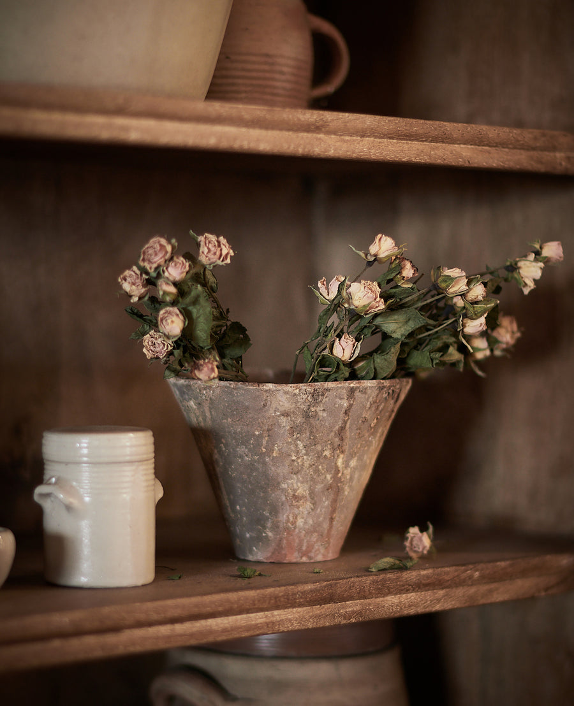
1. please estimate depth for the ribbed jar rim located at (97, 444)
about 77.8 cm
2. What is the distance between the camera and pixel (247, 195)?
about 107.2 cm
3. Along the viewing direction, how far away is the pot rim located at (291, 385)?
about 81.6 cm
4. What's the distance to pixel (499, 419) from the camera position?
about 99.1 cm
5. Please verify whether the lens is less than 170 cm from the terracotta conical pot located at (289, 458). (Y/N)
Y
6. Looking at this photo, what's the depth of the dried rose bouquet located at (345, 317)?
about 83.4 cm
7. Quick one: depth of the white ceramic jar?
about 77.9 cm
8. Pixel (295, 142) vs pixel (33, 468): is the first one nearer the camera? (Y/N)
Y
